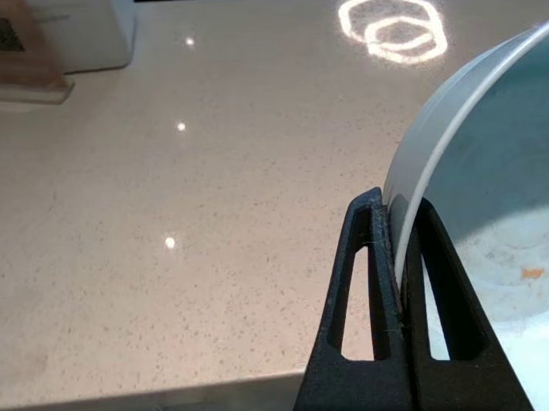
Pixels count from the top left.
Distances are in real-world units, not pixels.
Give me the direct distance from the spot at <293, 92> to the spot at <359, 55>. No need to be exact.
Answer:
~11 cm.
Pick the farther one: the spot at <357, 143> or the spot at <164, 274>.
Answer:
The spot at <357, 143>.
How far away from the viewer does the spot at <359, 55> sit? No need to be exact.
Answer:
~67 cm.
